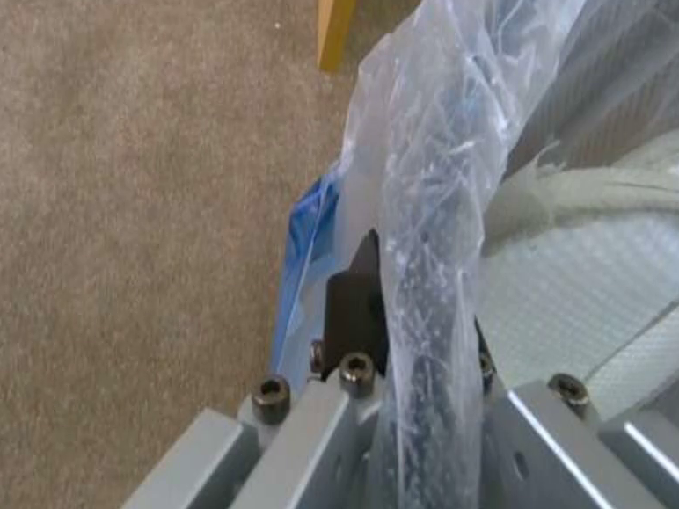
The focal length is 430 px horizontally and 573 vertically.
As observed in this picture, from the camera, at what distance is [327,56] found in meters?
0.55

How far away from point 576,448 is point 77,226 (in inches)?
17.90

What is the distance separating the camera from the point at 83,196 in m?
0.43

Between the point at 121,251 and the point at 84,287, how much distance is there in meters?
0.04

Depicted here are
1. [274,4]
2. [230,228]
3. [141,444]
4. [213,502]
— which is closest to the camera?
[213,502]

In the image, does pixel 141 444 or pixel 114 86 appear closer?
pixel 141 444

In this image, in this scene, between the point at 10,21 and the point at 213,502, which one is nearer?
the point at 213,502

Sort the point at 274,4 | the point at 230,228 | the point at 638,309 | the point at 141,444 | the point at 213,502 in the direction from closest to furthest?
the point at 213,502 → the point at 638,309 → the point at 141,444 → the point at 230,228 → the point at 274,4

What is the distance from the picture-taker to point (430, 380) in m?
0.10

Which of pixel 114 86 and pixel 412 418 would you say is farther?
pixel 114 86

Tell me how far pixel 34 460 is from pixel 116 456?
0.199 ft

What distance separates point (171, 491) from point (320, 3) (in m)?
0.57

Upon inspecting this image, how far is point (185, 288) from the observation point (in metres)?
0.42

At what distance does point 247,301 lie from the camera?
433 mm

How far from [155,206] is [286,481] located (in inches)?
16.44

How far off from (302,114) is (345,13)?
3.97 inches

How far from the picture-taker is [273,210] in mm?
474

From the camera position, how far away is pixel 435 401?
9.4 cm

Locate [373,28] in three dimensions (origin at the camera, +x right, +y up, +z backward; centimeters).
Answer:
(4.8, 23.8, -60.8)

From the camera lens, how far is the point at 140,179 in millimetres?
449

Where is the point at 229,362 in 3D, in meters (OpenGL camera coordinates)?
(-0.104, -0.077, -0.408)

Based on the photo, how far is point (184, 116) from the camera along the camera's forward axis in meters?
0.49

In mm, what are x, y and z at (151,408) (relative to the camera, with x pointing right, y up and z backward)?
(-166, -103, -379)
